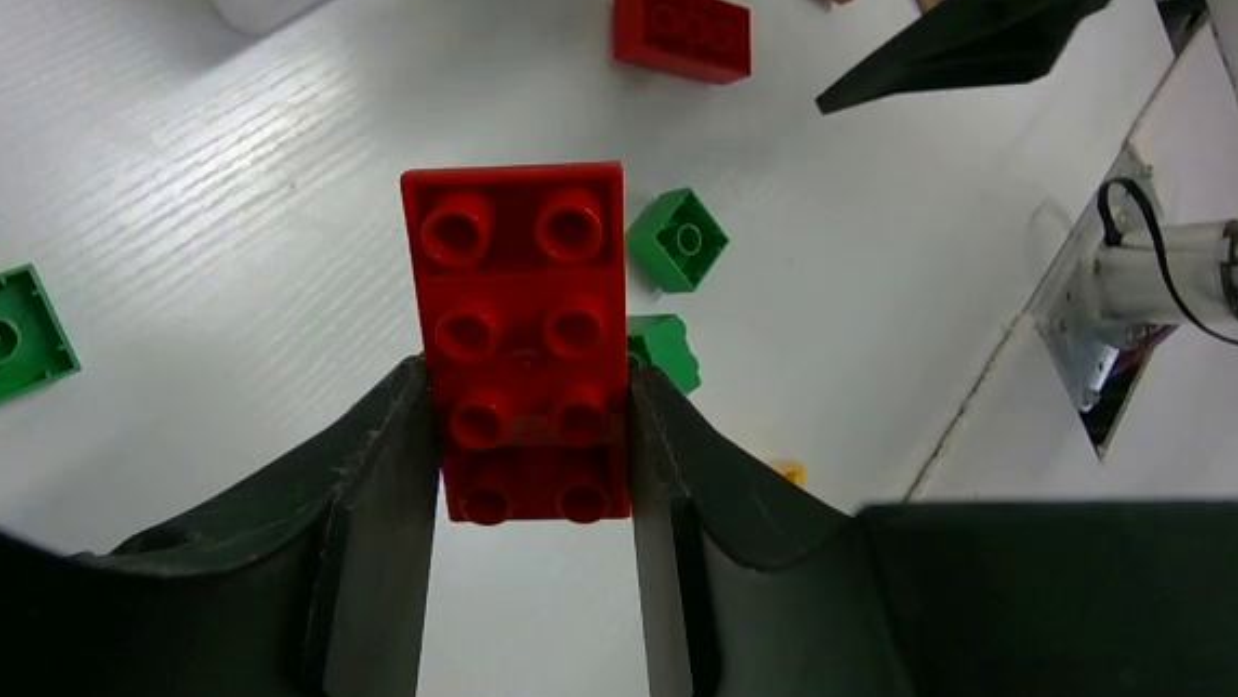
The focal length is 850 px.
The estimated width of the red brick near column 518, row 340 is 1.2 inches.
